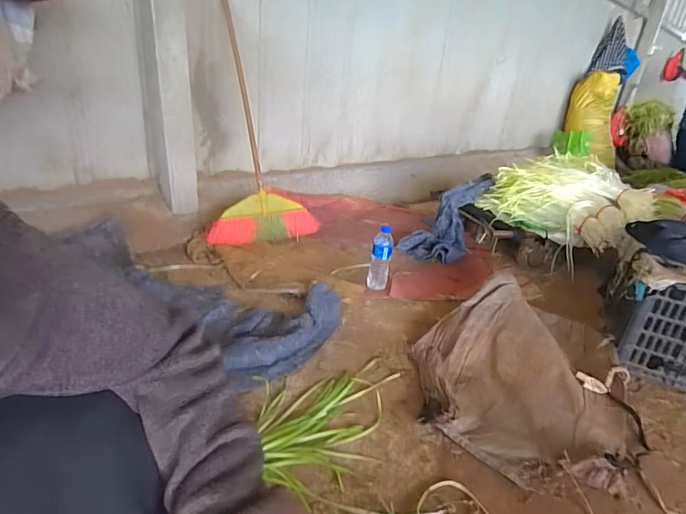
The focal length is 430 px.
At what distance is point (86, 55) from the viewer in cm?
145.9

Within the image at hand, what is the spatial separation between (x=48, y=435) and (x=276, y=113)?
74.16 inches

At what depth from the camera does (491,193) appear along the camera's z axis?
179.6 cm

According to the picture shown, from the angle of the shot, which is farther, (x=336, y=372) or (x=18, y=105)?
(x=18, y=105)

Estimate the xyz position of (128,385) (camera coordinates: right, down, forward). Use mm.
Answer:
(-128, 78, 273)

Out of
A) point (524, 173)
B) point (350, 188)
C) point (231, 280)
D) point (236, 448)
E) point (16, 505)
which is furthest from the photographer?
point (350, 188)

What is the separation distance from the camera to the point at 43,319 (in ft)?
0.738

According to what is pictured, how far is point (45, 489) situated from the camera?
23.7 centimetres

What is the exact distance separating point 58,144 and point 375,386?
55.81 inches

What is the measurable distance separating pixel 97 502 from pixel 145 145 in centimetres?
161.8

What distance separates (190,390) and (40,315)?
0.379 ft

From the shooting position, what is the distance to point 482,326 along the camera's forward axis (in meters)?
1.162

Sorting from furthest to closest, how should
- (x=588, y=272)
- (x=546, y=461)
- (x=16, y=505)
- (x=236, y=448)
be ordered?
(x=588, y=272)
(x=546, y=461)
(x=236, y=448)
(x=16, y=505)

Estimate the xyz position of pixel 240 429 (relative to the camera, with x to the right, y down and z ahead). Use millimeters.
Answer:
(-72, 124, 317)

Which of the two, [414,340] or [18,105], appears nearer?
[414,340]

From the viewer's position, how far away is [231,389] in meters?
0.338

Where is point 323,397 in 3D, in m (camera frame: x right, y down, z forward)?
(-0.038, 0.303, 0.935)

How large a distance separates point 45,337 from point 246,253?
4.232ft

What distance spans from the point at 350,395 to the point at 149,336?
724 millimetres

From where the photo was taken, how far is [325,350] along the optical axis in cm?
109.7

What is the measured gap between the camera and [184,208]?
166.5cm

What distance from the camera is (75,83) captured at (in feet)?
4.639
